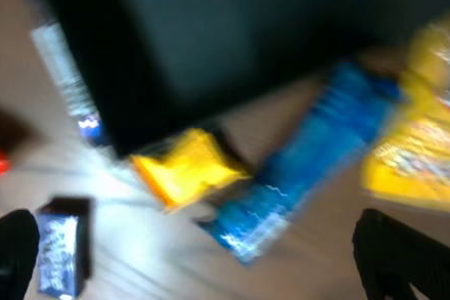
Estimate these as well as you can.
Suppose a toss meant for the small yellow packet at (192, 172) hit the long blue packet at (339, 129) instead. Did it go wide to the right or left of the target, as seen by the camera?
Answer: right
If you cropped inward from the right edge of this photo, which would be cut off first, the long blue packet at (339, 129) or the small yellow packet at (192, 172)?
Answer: the long blue packet
